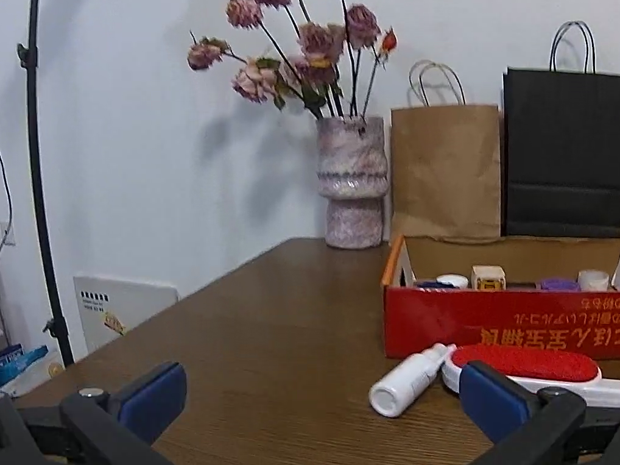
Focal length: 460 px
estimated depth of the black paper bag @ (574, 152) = 67 cm
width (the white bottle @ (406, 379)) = 3 cm
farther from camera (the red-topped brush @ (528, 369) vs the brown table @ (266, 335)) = the brown table
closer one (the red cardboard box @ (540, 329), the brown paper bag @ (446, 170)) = the red cardboard box
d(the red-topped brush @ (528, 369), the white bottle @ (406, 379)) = 10 cm
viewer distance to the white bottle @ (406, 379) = 33 cm
